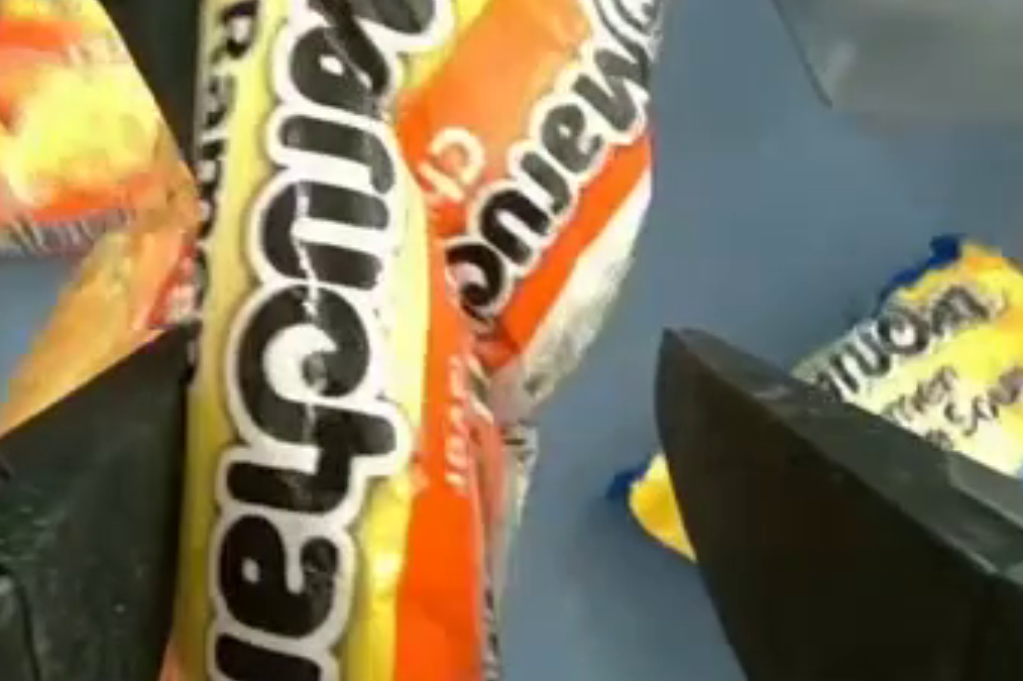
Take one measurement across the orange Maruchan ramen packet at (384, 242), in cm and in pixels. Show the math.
Physical span ≈ 3.4 cm
Endpoints: (205, 213), (566, 272)
Span in pixels = √((566 - 205)² + (272 - 213)²) = 366 px
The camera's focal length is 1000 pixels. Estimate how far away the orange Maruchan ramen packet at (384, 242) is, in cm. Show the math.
Depth = focal length · physical span / span in pixels = 1000 · 3.4 / 366 = 9.3 cm
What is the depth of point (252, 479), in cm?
7.8
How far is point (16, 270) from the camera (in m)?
0.27
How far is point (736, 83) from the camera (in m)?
0.31
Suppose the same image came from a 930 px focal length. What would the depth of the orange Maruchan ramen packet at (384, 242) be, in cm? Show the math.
Depth = focal length · physical span / span in pixels = 930 · 3.4 / 366 = 8.6 cm
